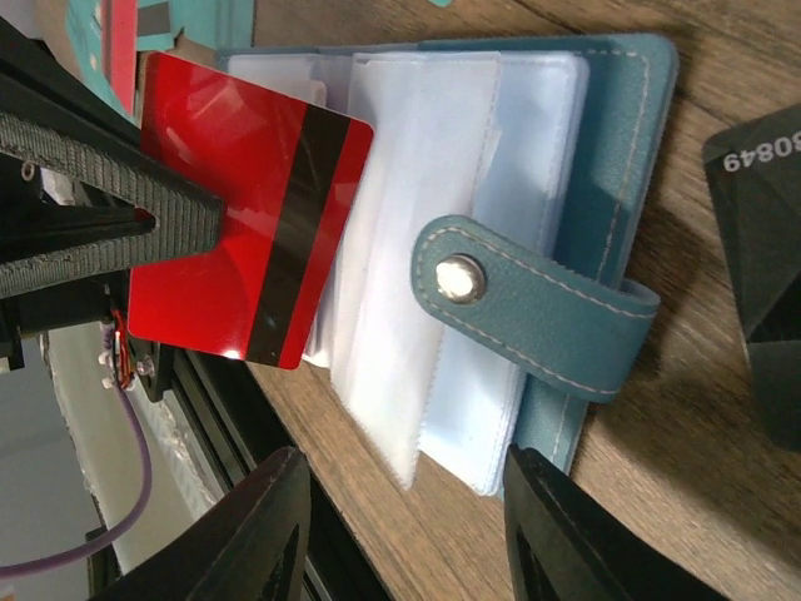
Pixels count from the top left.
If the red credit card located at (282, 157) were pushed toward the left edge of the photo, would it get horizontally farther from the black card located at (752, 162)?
yes
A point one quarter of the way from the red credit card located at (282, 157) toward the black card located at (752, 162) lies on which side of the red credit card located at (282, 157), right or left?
right
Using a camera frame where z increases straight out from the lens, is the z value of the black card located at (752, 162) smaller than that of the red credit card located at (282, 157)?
yes
